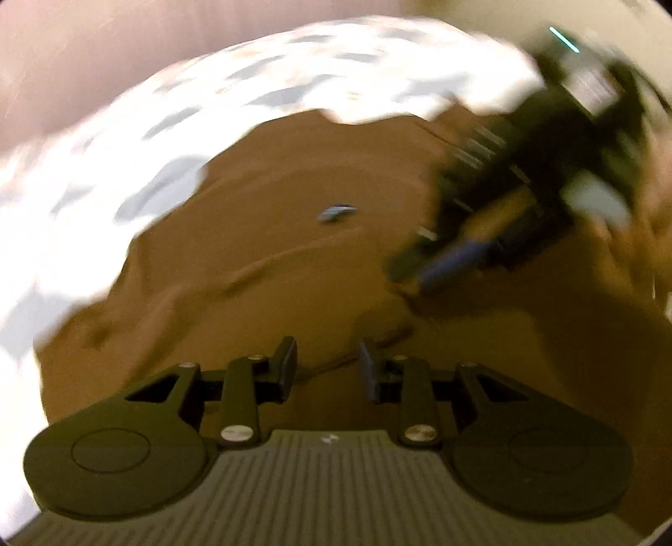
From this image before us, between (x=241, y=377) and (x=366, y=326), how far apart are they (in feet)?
0.411

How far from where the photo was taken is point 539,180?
14.2 centimetres

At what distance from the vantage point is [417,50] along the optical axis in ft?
1.932

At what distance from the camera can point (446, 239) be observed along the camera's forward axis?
171 millimetres

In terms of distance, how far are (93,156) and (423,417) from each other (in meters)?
0.729

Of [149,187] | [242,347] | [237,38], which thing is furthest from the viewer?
[237,38]

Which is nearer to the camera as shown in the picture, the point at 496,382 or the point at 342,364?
the point at 496,382

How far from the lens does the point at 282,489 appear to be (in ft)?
0.149

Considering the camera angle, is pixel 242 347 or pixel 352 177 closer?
pixel 242 347

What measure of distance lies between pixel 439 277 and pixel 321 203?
0.427 feet

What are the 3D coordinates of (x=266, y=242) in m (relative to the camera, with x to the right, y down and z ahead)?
(-0.057, -0.023, 0.262)

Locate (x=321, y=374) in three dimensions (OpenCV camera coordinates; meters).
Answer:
(-0.007, 0.064, 0.185)

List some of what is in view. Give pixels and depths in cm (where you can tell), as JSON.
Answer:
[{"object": "pink curtain", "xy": [84, 63]}, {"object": "brown long-sleeved garment", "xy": [273, 294], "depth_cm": 22.4}, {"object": "sleeve cuff", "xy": [402, 290], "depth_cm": 22.1}, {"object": "small dark label", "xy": [336, 212], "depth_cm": 27.4}]

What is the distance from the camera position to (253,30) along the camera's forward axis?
46.75 inches

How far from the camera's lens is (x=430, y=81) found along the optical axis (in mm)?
476

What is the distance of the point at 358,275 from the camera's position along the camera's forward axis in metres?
0.228

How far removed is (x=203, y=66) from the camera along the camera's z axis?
70.5 centimetres

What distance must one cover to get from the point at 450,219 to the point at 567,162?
8.0 cm
